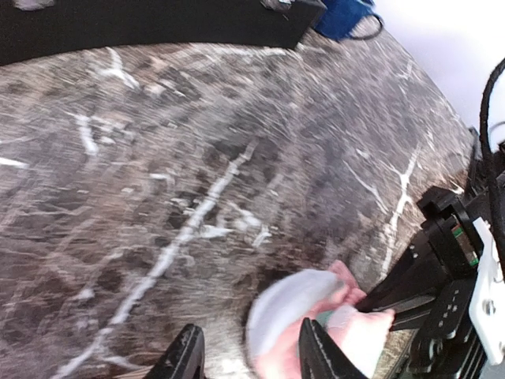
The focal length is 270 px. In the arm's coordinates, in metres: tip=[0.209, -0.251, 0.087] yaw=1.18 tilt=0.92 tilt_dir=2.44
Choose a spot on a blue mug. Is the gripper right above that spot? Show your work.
Blue mug: at (342, 15)
Spot straight below the gripper: (204, 323)
Gap right in the picture ≈ 0.160 m
Gap up in the picture ≈ 0.373 m
Picture right, in the arm's axes = (cos(yaw), sin(yaw)) = (cos(1.18), sin(1.18)) = (0.381, 0.925)
Picture up, in the arm's axes = (-sin(yaw), cos(yaw)) = (-0.925, 0.381)
Move = gap right * picture right + gap up * picture up = 0.160 * (0.381, 0.925) + 0.373 * (-0.925, 0.381) = (-0.284, 0.290) m
Goal = tip + move = (0.209, -0.251) + (-0.284, 0.290) = (-0.075, 0.039) m
Length of the move = sqrt((-0.284)^2 + 0.290^2) = 0.406 m
Lined up (within 0.02 m)? 0.406 >= 0.02, so no
